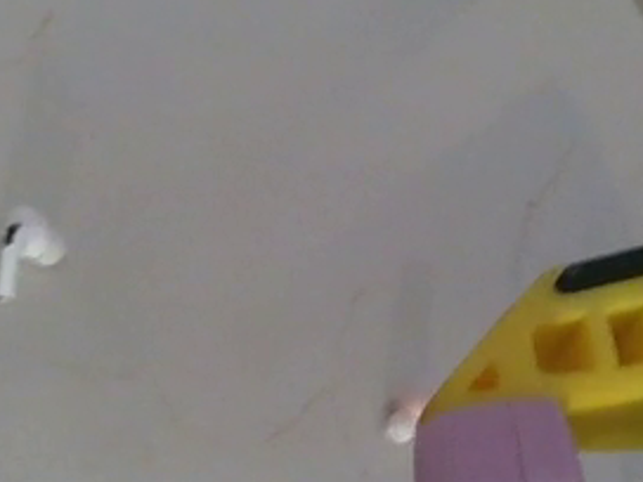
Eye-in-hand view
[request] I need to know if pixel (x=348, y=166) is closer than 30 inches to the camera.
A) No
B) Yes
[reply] B
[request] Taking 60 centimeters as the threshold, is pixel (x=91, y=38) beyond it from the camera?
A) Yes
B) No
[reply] B
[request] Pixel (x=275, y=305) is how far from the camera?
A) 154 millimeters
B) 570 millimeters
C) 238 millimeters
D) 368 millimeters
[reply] D
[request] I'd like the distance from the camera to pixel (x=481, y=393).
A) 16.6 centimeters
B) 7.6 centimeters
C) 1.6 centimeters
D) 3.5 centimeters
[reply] A
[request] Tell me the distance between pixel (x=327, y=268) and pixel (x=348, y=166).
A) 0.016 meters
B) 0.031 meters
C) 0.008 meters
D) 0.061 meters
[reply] D
